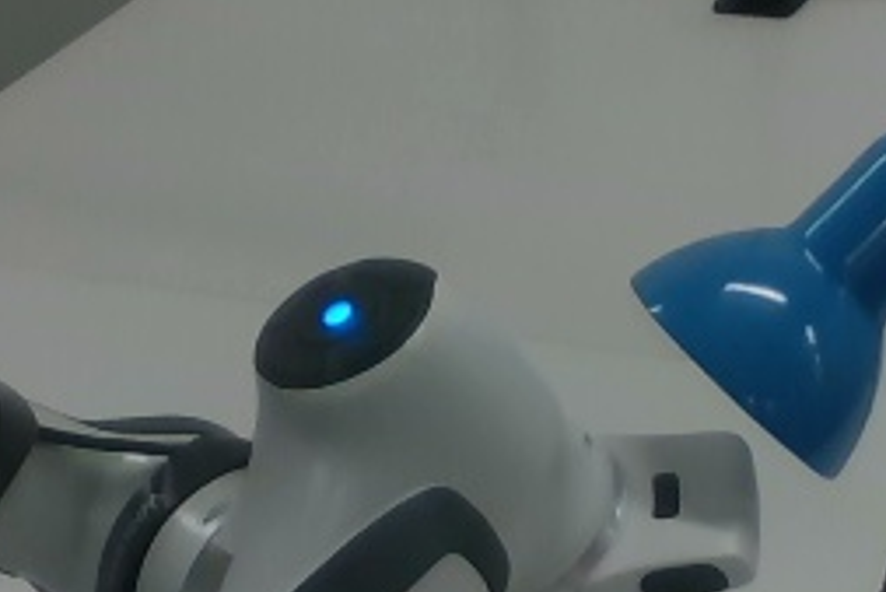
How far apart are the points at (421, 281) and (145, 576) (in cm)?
14.7
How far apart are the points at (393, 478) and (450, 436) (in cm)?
2.5
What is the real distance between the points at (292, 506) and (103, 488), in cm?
9.8
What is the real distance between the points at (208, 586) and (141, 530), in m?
0.05
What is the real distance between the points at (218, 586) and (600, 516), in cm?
15.3
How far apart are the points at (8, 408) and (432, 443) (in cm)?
15.2
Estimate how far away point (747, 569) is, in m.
0.80
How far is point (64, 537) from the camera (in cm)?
78.7
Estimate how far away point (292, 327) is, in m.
0.75
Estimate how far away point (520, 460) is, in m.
0.76
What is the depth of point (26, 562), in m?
0.78
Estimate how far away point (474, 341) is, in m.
0.74
